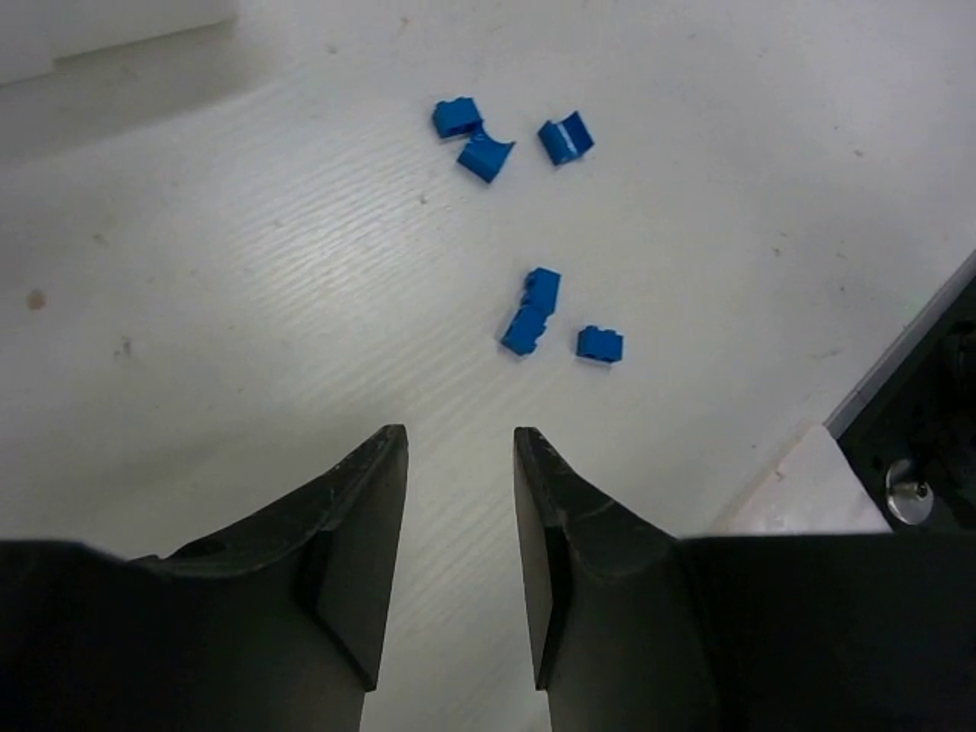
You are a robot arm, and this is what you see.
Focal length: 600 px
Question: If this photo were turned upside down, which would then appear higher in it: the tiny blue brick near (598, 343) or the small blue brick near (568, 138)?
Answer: the tiny blue brick

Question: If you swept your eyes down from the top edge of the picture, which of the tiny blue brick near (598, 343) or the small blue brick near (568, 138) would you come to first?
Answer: the small blue brick

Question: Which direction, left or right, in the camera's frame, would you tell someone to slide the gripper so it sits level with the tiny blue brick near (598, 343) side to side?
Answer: right

